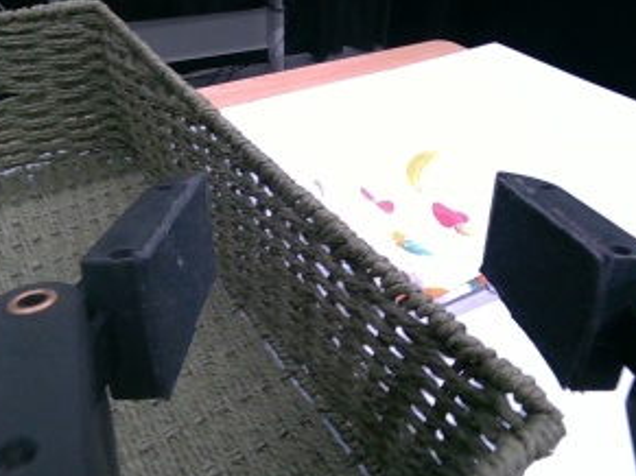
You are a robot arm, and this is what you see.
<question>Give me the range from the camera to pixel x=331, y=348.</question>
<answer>0.199 meters.</answer>
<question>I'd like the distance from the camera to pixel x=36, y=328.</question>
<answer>0.067 meters.</answer>
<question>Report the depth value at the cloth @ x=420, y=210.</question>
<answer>0.367 meters.</answer>
